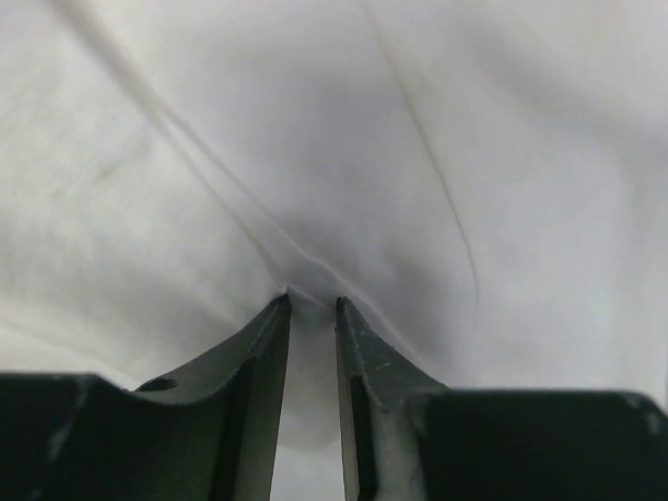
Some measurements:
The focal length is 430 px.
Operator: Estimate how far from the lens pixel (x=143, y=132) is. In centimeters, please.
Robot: 11.8 centimeters
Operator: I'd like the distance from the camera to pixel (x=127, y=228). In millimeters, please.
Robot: 128 millimeters
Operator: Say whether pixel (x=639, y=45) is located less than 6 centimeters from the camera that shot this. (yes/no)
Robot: no
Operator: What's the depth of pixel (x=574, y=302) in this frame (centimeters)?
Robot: 18.9 centimeters
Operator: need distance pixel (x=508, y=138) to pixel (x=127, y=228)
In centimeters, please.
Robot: 12.8 centimeters
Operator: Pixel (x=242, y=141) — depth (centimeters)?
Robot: 12.6 centimeters
